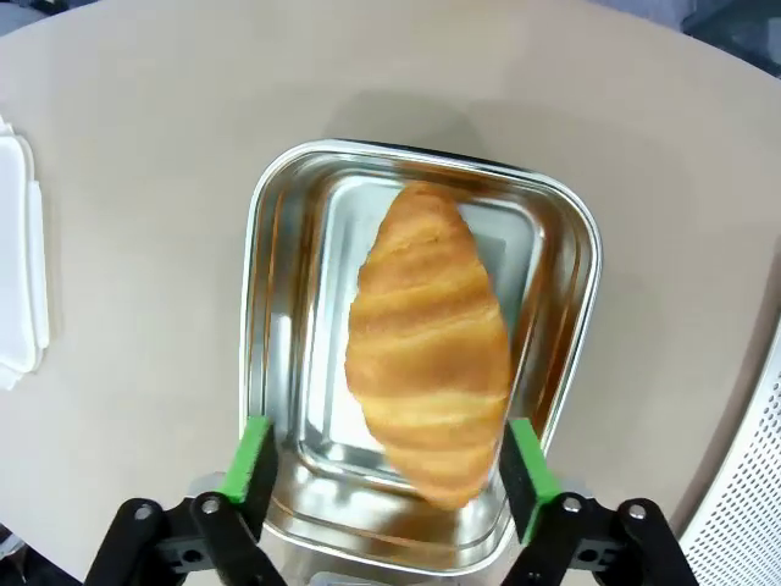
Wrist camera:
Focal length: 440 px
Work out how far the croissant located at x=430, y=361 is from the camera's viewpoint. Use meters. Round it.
Roughly 0.17 m
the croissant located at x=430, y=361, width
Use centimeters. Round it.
Roughly 7 cm
